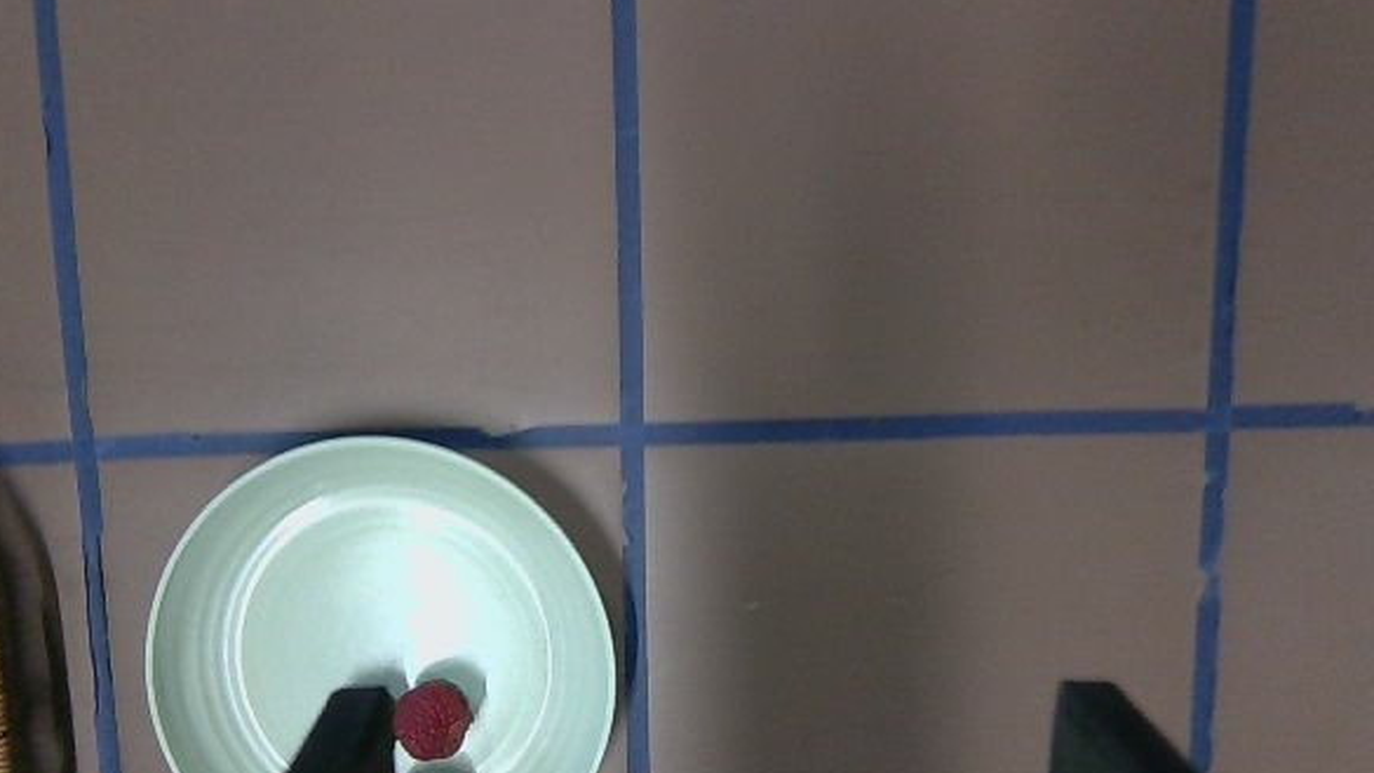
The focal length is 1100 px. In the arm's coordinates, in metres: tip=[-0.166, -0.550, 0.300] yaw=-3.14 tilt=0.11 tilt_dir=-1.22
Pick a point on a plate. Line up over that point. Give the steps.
Plate: at (369, 558)
Where the gripper would land: (714, 468)
Gap right in the picture ~ -0.145 m
Gap up in the picture ~ -0.037 m
Picture right, in the arm's axes = (cos(yaw), sin(yaw)) = (cos(-3.14), sin(-3.14)) = (-1.000, -0.002)
Picture up, in the arm's axes = (-sin(yaw), cos(yaw)) = (0.002, -1.000)
Move = gap right * picture right + gap up * picture up = -0.145 * (-1.000, -0.002) + (-0.037) * (0.002, -1.000) = (0.145, 0.037) m
Goal = tip + move = (-0.166, -0.550) + (0.145, 0.037) = (-0.021, -0.513) m
Length of the move = sqrt(0.145**2 + 0.037**2) = 0.150 m
Lined up before moving (within 0.02 m)? 0.150 >= 0.02, so no
